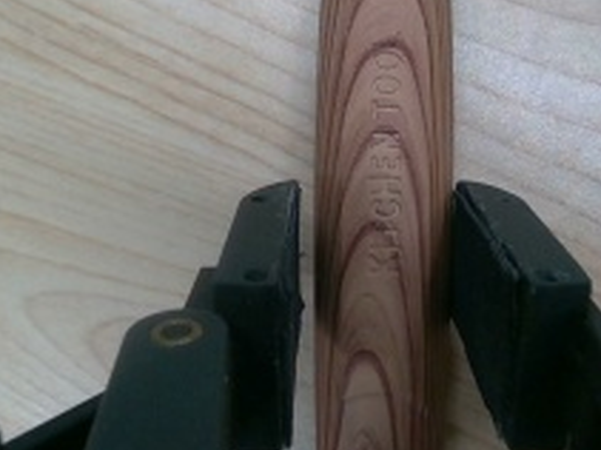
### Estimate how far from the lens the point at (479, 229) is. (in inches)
3.2 in

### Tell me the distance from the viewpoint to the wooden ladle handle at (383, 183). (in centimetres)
8.8 cm

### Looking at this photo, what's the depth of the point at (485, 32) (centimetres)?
11.2 cm

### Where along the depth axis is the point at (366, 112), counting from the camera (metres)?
0.089 m

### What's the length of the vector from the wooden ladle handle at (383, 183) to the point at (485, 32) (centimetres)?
4.4 cm

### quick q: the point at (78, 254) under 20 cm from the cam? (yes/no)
yes

